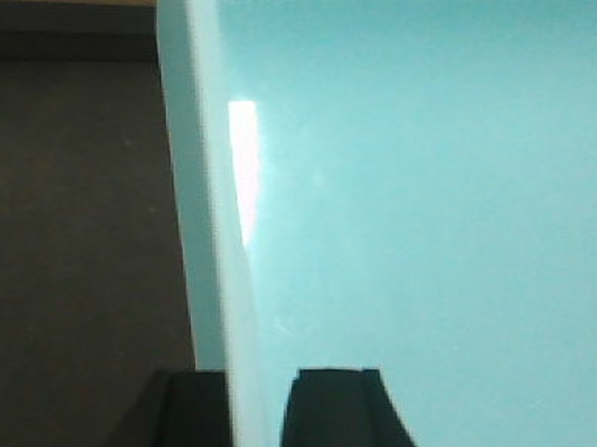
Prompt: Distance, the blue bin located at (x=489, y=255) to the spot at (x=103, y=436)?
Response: Straight-line distance, the blue bin located at (x=489, y=255) to the spot at (x=103, y=436): 374 millimeters.

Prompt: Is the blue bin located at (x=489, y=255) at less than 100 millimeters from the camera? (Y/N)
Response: N

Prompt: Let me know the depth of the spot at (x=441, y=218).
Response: Looking through the camera, the spot at (x=441, y=218) is about 208 millimeters away.

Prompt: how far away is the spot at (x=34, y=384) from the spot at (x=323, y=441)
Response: The direct distance between the spot at (x=323, y=441) and the spot at (x=34, y=384) works out to 502 millimeters.

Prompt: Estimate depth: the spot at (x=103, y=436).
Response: As far as I can tell, the spot at (x=103, y=436) is 510 millimeters from the camera.

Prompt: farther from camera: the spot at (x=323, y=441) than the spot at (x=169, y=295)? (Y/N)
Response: N

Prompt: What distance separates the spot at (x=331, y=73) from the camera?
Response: The spot at (x=331, y=73) appears at a camera distance of 226 millimeters.

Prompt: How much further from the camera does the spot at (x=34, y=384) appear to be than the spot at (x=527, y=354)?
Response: The difference in camera distance, the spot at (x=34, y=384) minus the spot at (x=527, y=354), is 336 millimeters.

